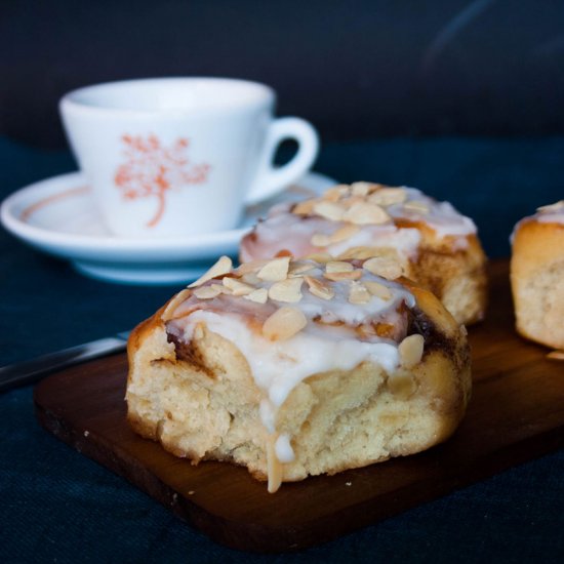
From the look of it, the sliced almond at pixel [365, 214] is 56.7 cm from the camera.
The distance of the white ceramic teacup at pixel [180, 152] from the sliced almond at pixel [365, 214] is about 10.7 cm.
From the lens, the surface at [550, 264] is about 55.6 cm away.
Measured point to point, the surface at [73, 370] and the surface at [376, 235] are 11.4 cm apart.
Between the surface at [550, 264] and the surface at [430, 352], the distance is 8.8 cm.
From the look of it, the white ceramic teacup at pixel [180, 152] is 64.3 cm from the camera.
Of the surface at [430, 352] and the surface at [376, 235], the camera is closer to the surface at [430, 352].
The distance between the lens and the surface at [73, 370] is 53.2 cm.
